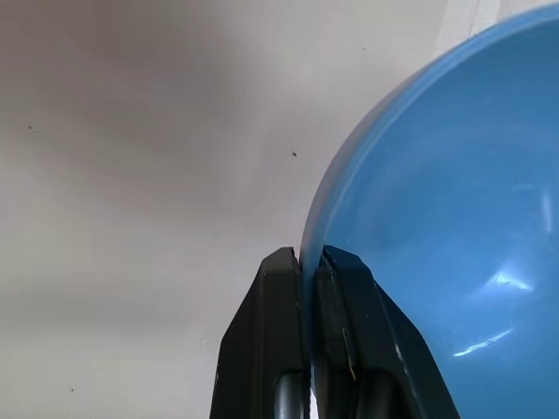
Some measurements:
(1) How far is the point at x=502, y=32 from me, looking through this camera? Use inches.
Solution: I'd say 2.9in.
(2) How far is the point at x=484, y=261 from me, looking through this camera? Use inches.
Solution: I'd say 5.1in.
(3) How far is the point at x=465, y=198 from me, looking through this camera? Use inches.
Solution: I'd say 4.8in.
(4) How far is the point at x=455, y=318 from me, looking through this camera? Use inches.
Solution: I'd say 5.2in.
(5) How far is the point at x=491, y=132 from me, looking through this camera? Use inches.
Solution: I'd say 4.4in.
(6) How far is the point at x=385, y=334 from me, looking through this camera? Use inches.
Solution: I'd say 2.5in.
